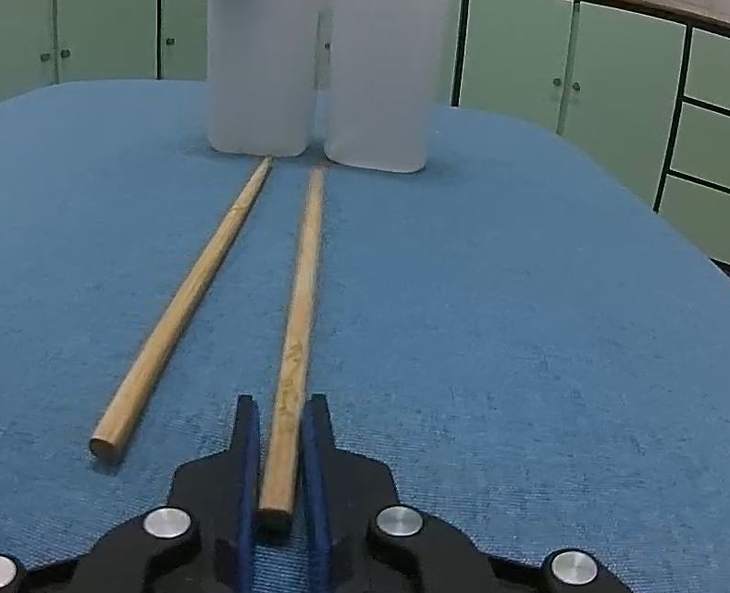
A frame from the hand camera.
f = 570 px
quick check: the spot at (x=58, y=36) or the spot at (x=521, y=516) closer to cam? spot at (x=521, y=516)
The spot at (x=719, y=114) and the spot at (x=676, y=3): which of them is farther from the lens? spot at (x=676, y=3)
Please estimate how far the spot at (x=111, y=22) lies from the spot at (x=605, y=20). Measure in metres. Just the number. 1.56
Guess how far the spot at (x=605, y=20) is from the lens. Measure in metres. Just the number. 1.49
From where the camera sits, does the spot at (x=407, y=246) lie nearer than the spot at (x=111, y=22)? Answer yes or no. yes
Measure the straight-line distance from the spot at (x=58, y=36) to the spot at (x=719, y=114). Measure in metres. Just the number. 2.01
